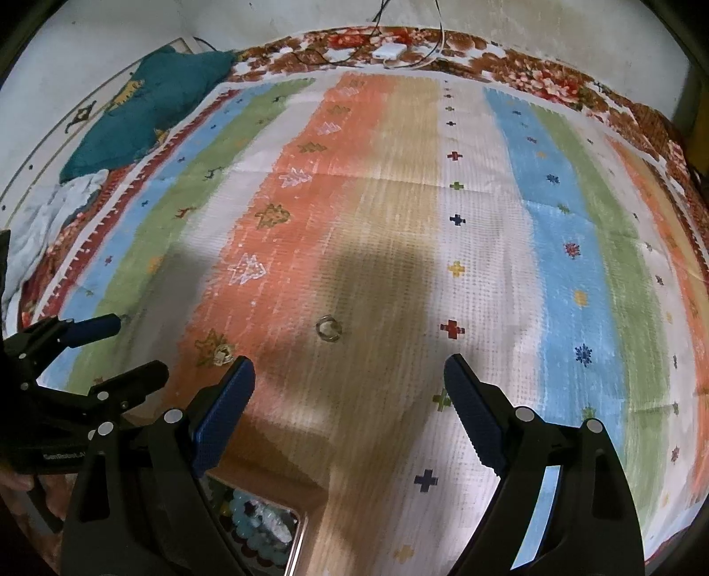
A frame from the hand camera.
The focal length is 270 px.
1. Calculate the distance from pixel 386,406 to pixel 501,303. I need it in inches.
Looks like 5.0 in.
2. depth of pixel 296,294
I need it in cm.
Pixel 296,294 sits about 23.1 cm away.
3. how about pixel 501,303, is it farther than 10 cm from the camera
Yes.
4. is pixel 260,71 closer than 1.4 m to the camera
Yes.
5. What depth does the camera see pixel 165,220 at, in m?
Somewhere near 0.303 m.
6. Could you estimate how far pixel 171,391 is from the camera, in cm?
The camera is 19.2 cm from pixel 171,391.
